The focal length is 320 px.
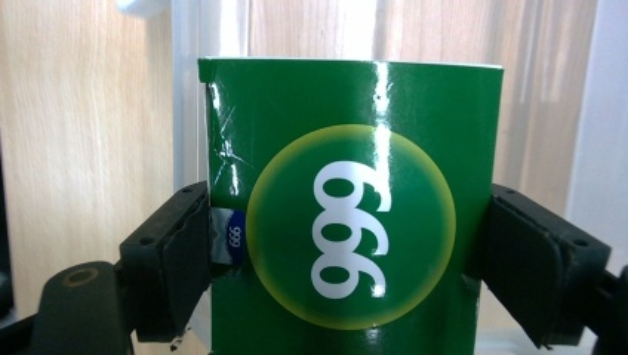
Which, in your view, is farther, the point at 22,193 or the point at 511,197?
the point at 22,193

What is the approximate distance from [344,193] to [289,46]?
140 millimetres

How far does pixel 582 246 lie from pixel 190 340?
22.2cm

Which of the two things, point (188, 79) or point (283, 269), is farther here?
point (188, 79)

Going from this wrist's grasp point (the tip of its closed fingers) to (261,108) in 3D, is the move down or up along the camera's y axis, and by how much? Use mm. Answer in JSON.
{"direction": "up", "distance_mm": 23}

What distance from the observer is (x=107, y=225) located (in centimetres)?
19.9

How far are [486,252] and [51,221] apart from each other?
236mm

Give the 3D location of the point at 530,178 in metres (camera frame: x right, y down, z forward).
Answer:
(0.142, 0.001, 0.209)

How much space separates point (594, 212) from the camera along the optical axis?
0.214 meters

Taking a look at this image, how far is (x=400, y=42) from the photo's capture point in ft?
0.633

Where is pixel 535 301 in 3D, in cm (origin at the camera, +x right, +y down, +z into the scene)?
(4.9, 2.7, 7.0)

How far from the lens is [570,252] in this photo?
0.062 metres

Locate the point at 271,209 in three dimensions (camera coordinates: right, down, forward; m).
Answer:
(-0.010, 0.008, 0.081)

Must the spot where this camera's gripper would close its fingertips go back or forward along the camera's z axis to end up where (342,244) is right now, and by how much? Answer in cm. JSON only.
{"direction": "back", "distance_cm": 3.2}

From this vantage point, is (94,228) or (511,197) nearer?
(511,197)

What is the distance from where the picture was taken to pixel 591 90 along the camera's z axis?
203 millimetres

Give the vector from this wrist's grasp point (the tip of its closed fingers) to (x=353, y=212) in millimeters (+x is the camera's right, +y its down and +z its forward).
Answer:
(1, 2, -33)

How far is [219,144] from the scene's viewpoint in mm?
81

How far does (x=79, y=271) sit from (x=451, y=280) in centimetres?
8.5

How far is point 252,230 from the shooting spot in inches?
3.25

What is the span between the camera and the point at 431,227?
3.20 inches

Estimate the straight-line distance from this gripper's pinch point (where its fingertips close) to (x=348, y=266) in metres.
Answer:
0.035

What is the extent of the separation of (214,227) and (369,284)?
4.3 centimetres

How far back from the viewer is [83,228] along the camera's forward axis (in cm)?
19.8

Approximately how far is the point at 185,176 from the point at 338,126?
0.148 metres
